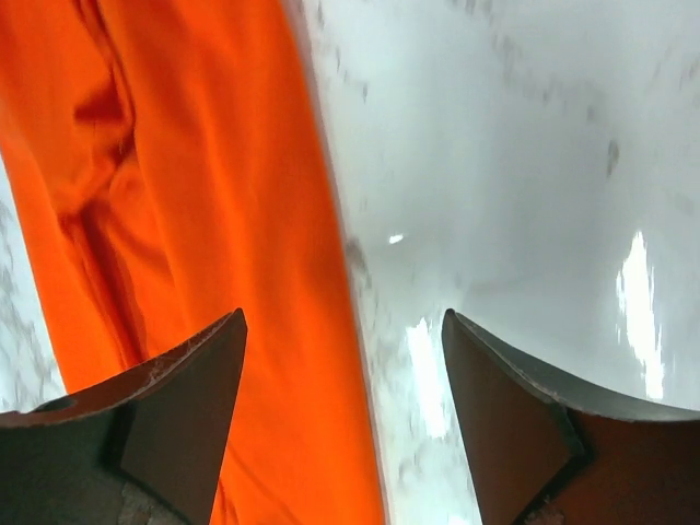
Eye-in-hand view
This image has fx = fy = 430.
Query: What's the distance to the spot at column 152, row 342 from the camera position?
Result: 8.6 in.
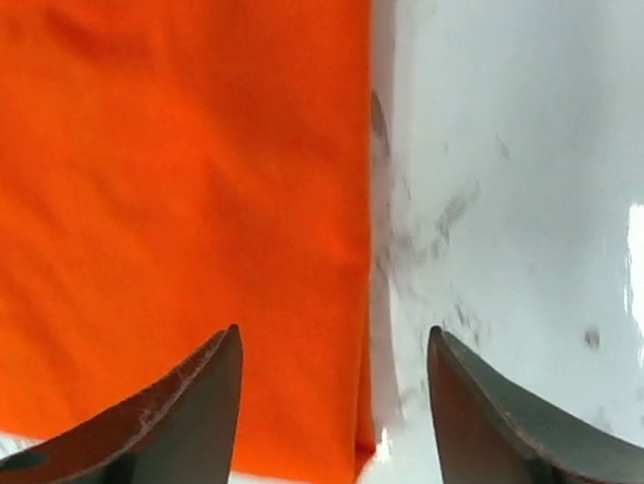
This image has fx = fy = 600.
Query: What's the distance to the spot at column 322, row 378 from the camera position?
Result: 7.6 in.
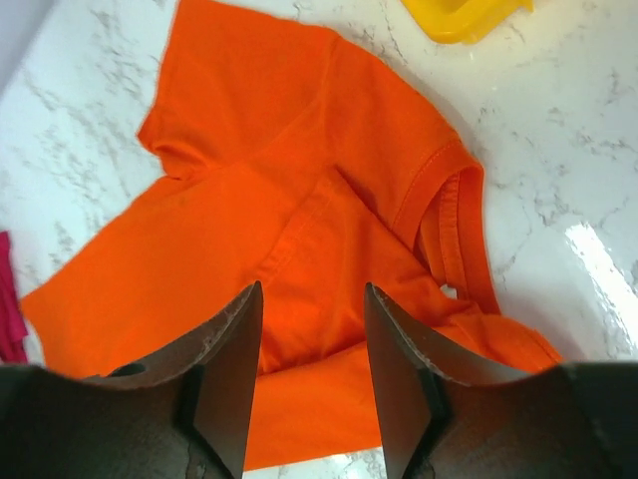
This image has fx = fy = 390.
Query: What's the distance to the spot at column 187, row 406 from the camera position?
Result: 2.5 in.
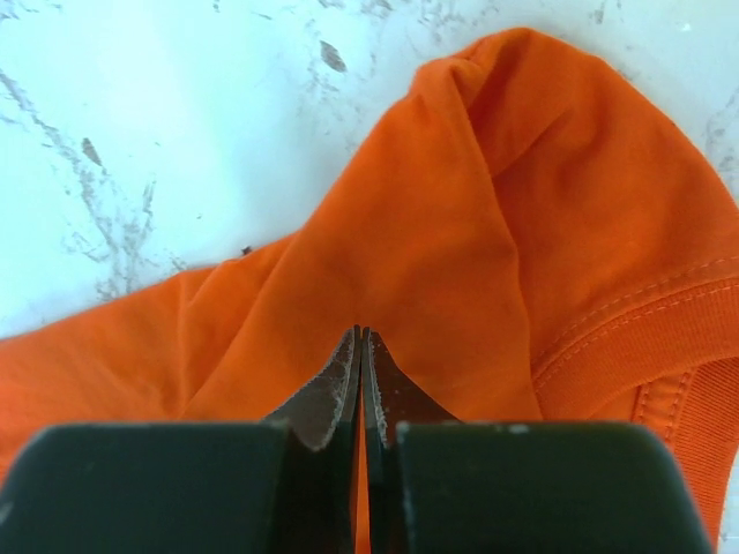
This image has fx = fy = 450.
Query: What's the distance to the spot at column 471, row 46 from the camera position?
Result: 5.1 in.
